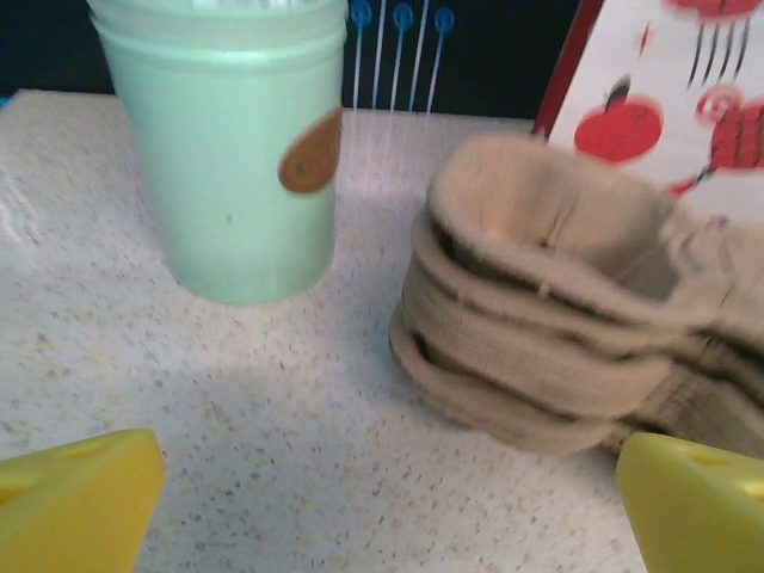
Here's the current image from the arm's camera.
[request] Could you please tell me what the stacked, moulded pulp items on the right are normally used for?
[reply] Carrying cups of drink
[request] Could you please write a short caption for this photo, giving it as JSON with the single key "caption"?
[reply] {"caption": "A mint green container and a stack of brown pulp carriers on a speckled countertop"}
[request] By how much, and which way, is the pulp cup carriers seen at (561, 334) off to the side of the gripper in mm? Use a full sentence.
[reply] Measured sideways from the fingers, the position of the pulp cup carriers seen at (561, 334) is 55 millimetres to the right.
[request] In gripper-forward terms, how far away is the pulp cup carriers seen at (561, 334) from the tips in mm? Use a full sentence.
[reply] The fingertips would draw level with the pulp cup carriers seen at (561, 334) after a forward move of 59 millimetres.
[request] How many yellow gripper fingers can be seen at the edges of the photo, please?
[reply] Two
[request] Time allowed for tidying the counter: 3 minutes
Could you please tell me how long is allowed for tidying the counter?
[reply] 3 minutes
